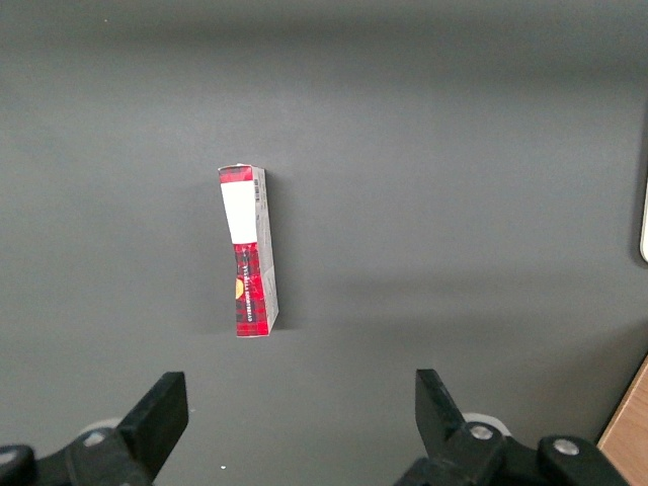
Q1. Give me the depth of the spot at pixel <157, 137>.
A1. 51.9 centimetres.

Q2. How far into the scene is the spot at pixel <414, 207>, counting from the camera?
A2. 53.6 centimetres.

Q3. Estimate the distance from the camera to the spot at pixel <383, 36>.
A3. 49.7 centimetres.

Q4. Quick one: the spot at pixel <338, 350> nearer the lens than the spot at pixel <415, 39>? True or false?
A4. False.

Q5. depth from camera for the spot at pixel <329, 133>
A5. 51.9 centimetres.

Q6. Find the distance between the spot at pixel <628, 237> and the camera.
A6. 54.5 centimetres.

